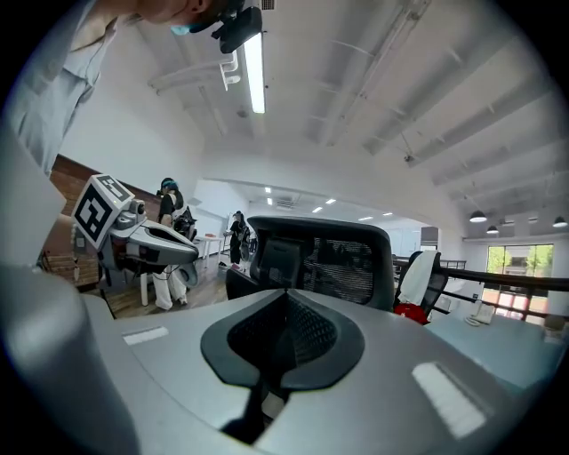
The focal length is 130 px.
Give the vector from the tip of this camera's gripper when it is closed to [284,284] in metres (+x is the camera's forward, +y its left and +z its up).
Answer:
(0.068, -0.005, -0.027)

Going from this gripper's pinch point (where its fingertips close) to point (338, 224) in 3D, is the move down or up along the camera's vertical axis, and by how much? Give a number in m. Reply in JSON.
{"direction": "up", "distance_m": 0.055}

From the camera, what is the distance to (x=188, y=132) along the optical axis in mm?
2112

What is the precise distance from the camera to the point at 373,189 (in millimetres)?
3084

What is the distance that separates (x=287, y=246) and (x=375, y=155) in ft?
13.424

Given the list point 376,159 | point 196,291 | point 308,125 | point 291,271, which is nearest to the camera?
point 291,271

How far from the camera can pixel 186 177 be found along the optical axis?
241.2 cm

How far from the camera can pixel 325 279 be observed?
0.709 feet

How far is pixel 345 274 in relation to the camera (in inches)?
8.27

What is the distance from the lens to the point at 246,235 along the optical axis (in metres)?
2.989

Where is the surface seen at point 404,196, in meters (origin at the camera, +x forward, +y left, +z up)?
(3.081, -3.393, 0.838)

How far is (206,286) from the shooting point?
213.0 cm

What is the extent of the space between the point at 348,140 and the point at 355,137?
0.600 feet

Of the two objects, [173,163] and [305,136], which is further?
[305,136]

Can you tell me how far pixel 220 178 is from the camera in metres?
2.864

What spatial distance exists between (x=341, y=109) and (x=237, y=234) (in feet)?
10.711

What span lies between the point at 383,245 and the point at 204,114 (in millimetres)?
3512

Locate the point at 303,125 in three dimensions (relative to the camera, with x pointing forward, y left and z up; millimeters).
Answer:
(2475, -375, 2153)

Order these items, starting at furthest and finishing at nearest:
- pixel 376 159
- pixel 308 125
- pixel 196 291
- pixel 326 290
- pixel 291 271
pixel 376 159 > pixel 308 125 > pixel 196 291 > pixel 326 290 > pixel 291 271

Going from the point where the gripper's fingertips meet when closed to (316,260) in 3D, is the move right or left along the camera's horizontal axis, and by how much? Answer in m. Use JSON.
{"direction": "right", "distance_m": 0.059}

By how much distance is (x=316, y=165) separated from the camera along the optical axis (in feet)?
9.753

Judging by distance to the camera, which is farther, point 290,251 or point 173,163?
point 173,163

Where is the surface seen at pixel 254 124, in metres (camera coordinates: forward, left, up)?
(2.358, 0.650, 2.099)

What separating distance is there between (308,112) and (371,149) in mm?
1943

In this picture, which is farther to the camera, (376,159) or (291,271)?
(376,159)

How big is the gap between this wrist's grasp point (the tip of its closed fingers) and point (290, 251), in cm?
7.5

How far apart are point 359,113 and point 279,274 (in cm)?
316.8
